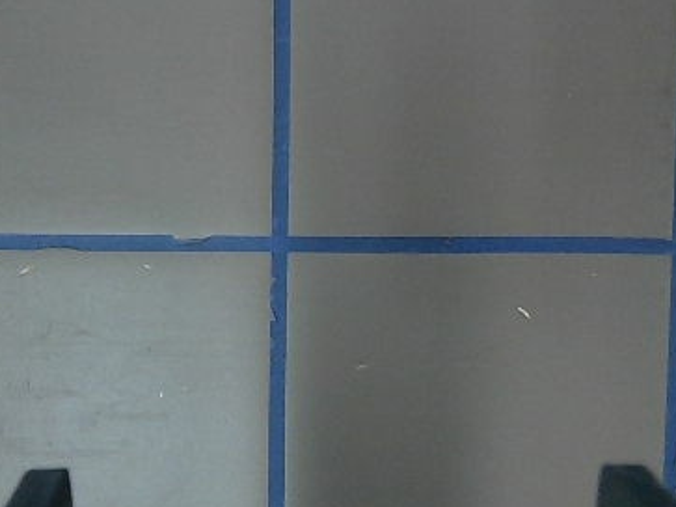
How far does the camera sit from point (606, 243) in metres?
0.536

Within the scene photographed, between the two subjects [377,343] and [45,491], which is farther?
[377,343]

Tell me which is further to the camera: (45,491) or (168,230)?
(168,230)

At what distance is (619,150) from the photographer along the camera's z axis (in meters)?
0.534

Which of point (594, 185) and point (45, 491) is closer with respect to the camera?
point (45, 491)

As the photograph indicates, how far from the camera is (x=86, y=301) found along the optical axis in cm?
51.4

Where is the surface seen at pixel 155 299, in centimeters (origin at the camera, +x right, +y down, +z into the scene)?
(-11.0, 2.7, 51.7)

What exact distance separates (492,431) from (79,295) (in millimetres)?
263

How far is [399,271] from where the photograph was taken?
52.7cm

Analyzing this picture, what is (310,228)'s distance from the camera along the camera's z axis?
0.523 meters

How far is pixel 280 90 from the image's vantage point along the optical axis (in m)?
0.519

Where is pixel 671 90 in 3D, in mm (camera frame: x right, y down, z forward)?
(197, -96, 535)

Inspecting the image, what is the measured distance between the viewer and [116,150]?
51.3 centimetres

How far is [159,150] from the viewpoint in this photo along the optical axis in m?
0.515

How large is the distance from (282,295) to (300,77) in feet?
0.427

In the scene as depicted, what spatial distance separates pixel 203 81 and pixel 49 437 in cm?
23.4

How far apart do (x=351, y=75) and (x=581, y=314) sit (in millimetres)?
199

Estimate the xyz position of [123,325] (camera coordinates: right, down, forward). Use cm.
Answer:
(-12.9, 4.3, 51.7)

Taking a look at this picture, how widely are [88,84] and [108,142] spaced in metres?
0.036

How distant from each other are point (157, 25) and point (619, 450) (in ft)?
1.238

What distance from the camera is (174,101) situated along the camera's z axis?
51.5cm
